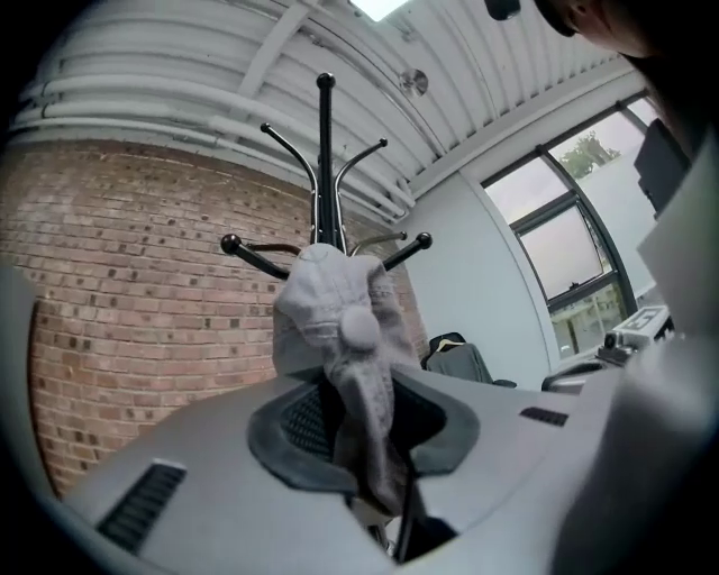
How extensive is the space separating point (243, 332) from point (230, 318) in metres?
0.082

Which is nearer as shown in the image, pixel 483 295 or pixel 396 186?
pixel 483 295

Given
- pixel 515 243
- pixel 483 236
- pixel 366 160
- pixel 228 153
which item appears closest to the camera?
pixel 228 153

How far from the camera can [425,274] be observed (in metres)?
1.737

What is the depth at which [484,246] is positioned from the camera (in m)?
1.316

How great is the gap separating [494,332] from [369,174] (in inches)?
67.37

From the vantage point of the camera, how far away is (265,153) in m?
0.904

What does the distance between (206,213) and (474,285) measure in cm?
200.8

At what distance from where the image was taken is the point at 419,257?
5.905 feet

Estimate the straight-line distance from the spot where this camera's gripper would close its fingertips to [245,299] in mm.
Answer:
782

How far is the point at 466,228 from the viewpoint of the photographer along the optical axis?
56.81 inches

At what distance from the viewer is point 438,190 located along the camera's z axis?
1668mm

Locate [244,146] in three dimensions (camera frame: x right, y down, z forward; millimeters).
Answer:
(-739, -905, 788)

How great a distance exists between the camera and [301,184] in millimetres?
1239

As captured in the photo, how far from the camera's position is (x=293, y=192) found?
117.0 cm

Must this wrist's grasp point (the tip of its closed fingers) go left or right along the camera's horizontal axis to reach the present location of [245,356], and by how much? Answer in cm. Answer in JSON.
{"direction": "left", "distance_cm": 47.9}

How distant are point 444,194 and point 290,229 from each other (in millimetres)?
1637

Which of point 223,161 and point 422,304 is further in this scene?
point 422,304

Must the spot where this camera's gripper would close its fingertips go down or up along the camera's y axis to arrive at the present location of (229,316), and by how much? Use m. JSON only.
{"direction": "down", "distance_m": 0.077}

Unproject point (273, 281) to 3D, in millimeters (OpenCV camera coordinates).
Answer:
(-437, -23, 821)

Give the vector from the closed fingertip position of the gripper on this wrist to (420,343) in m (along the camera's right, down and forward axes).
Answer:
(0.586, 0.494, 1.408)

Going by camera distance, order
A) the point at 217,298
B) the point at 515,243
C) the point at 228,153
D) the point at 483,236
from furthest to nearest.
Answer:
the point at 483,236
the point at 515,243
the point at 228,153
the point at 217,298

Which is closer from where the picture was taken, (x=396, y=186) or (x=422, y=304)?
(x=396, y=186)

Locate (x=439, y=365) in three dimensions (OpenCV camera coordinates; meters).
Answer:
(0.658, 0.647, 1.222)

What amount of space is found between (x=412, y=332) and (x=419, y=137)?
6.278ft

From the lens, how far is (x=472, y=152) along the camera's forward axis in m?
1.265

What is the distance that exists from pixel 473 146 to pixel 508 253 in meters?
1.166
